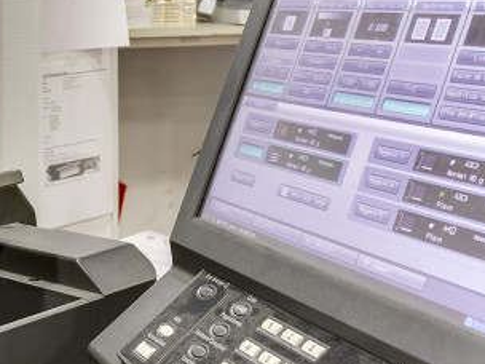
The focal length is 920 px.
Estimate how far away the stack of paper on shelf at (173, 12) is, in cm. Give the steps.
Endpoints: (150, 14), (197, 13)
Physical span ≈ 11.8 cm
Span in the image = √((197 - 150)² + (14 - 13)²) = 47 px
Distance = focal length × physical span / span in the image = 920 × 11.8 / 47 = 231.0 cm
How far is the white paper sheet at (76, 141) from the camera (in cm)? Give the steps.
Endpoints: (80, 51), (77, 230)
Physical span ≈ 30.8 cm
Span in the image = √((80 - 77)² + (230 - 51)²) = 179 px
Distance = focal length × physical span / span in the image = 920 × 30.8 / 179 = 158.3 cm
